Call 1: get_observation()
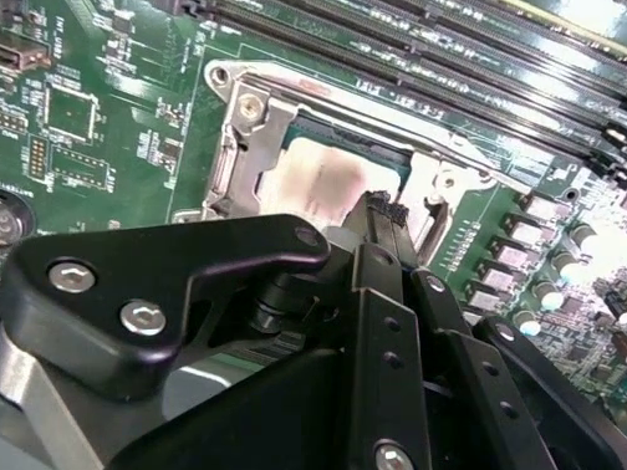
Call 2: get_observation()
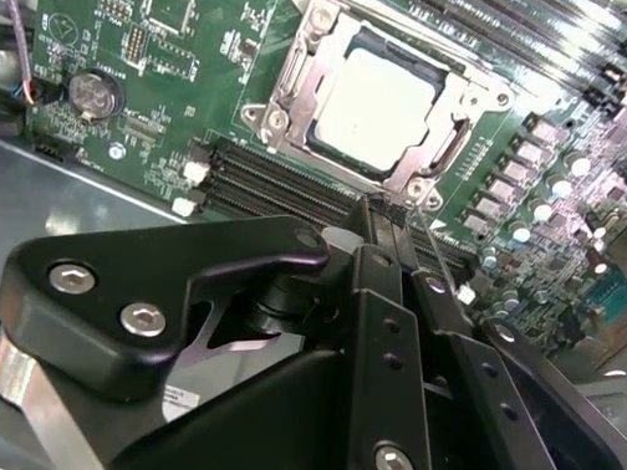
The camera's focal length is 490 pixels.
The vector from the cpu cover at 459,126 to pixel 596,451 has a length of 15cm.
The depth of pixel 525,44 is 19cm.
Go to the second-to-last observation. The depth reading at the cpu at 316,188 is 17cm.
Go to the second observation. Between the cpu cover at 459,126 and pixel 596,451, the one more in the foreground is pixel 596,451.
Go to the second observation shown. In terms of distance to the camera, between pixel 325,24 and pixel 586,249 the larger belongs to pixel 586,249.
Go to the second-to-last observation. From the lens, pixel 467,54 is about 15cm away.
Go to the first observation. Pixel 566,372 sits 21cm from the camera.
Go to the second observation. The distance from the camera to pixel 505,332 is 12cm.
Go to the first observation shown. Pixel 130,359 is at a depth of 7cm.
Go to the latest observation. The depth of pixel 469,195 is 23cm.
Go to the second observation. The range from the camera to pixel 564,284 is 25cm.
